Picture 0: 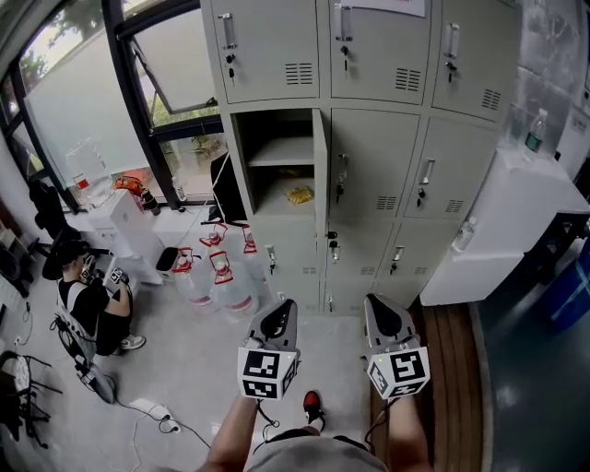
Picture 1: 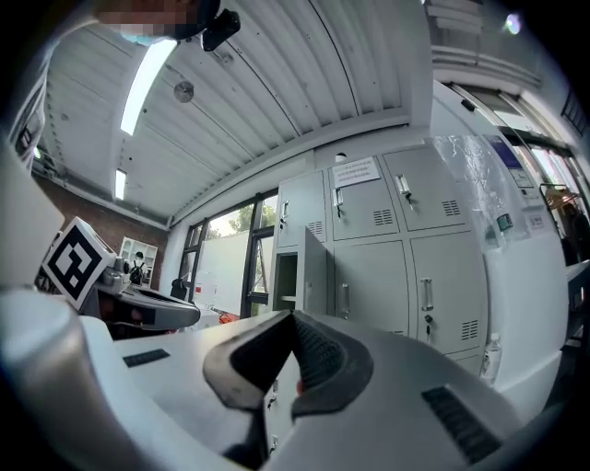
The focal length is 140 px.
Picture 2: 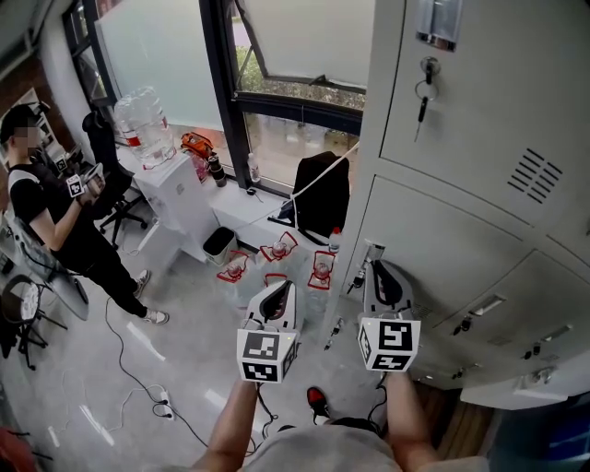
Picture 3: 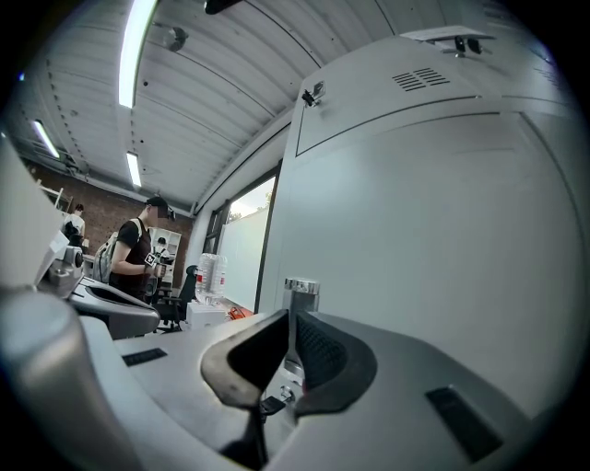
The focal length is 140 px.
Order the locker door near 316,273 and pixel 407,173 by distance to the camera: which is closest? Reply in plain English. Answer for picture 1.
Of the locker door near 316,273 and pixel 407,173, nearest the camera position is the locker door near 316,273.
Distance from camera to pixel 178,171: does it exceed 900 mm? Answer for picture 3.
Yep.
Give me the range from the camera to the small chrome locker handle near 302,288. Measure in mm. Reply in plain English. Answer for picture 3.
From where the picture was taken, the small chrome locker handle near 302,288 is about 122 mm away.
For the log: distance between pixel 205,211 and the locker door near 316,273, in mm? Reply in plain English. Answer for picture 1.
The straight-line distance between pixel 205,211 and the locker door near 316,273 is 2940 mm.
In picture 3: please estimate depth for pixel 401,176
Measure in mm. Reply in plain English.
The picture puts pixel 401,176 at a depth of 88 mm.
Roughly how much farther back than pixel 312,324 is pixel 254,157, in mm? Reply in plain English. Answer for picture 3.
Behind pixel 312,324, at a greater camera distance, sits pixel 254,157, by 1468 mm.
